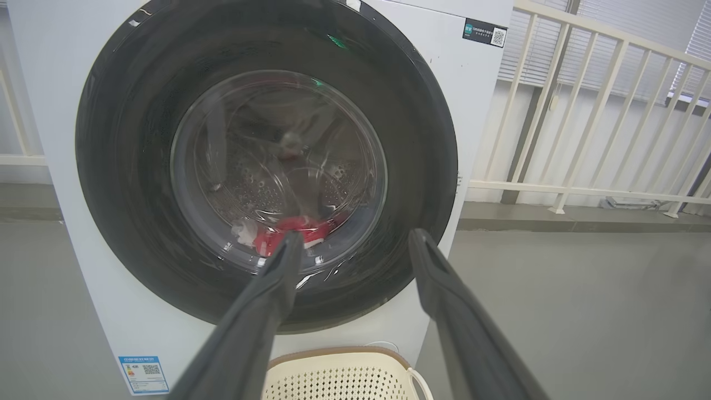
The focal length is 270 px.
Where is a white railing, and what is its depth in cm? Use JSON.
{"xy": [655, 189], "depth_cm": 174.3}
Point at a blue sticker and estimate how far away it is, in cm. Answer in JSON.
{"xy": [141, 367], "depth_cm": 48.1}
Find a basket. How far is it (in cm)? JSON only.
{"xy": [364, 373], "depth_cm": 55.2}
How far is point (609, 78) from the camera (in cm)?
131.5
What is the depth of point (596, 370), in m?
0.704
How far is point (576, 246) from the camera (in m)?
1.418
